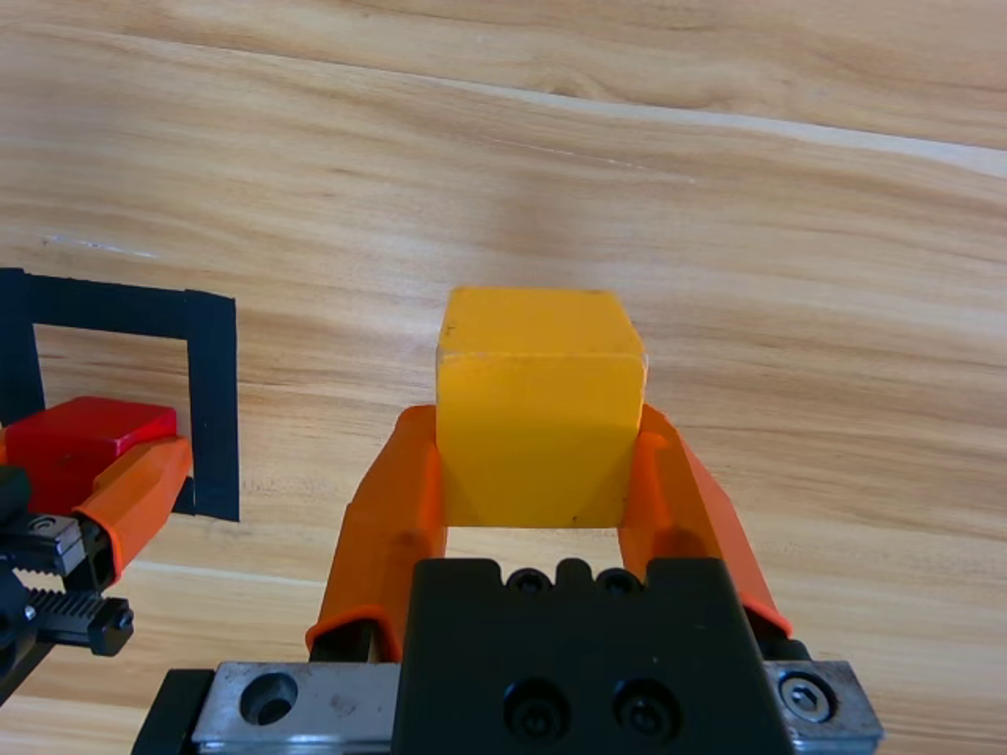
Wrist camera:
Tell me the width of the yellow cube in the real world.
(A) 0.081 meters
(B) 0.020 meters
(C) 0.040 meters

(C) 0.040 meters

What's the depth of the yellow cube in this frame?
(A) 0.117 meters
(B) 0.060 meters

(A) 0.117 meters

